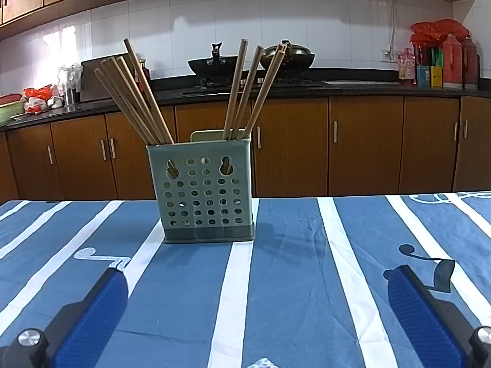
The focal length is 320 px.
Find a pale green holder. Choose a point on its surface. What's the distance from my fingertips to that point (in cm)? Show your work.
Where the fingertips would meet: at (261, 270), depth ~ 12.9 cm
Pale green holder: at (201, 179), depth ~ 40.1 cm
Ahead = object depth - fingertip depth = 40.1 - 12.9 = 27.2 cm
Right of the fingertips ~ -7.4 cm
Down from the fingertips ~ -4.2 cm
Total distance = sqrt(ahead**2 + right**2 + down**2) = sqrt(27.2**2 + (-7.4)**2 + (-4.2)**2) = 28.5 cm
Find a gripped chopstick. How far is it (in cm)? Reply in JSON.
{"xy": [153, 102], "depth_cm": 35.0}
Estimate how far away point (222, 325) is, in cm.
28.0
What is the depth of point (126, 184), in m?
1.608
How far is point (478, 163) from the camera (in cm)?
161.7
